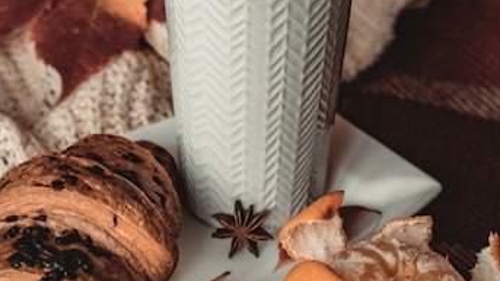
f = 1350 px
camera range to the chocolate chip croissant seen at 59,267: 509 millimetres
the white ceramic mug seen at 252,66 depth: 538 millimetres
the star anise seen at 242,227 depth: 574 millimetres
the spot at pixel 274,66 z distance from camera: 538 millimetres
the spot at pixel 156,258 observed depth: 535 millimetres
